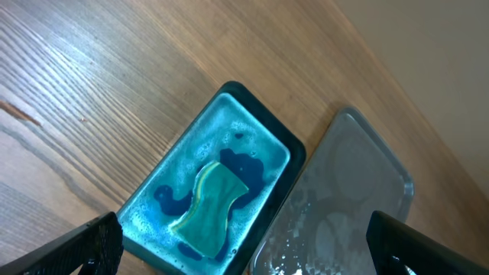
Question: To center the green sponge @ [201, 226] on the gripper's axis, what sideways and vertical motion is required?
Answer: left by 6.3cm / down by 20.1cm

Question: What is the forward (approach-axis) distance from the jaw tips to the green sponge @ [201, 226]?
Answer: 19.5cm

